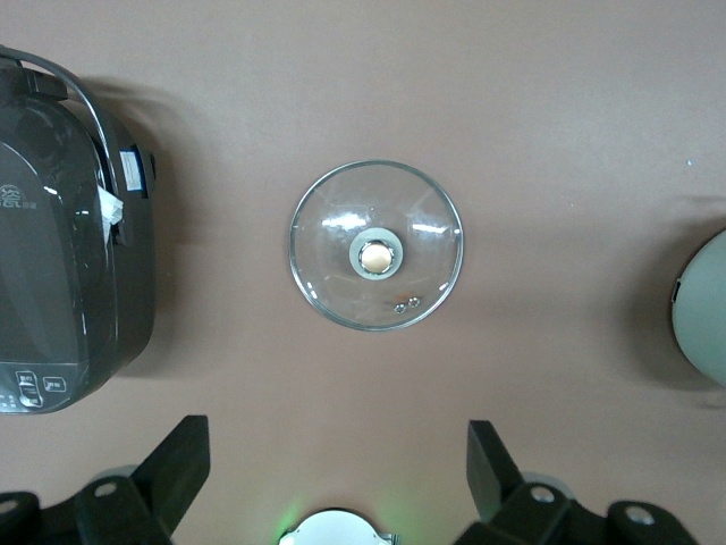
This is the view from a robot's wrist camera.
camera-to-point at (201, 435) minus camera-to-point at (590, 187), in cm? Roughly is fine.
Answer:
-45
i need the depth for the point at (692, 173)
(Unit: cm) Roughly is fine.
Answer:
58
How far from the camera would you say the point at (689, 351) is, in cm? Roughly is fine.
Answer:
59
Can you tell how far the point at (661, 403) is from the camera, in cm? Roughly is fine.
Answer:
66
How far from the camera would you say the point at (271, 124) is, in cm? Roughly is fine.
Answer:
58
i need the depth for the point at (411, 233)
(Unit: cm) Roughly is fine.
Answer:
61
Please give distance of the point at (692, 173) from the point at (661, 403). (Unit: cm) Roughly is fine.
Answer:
34
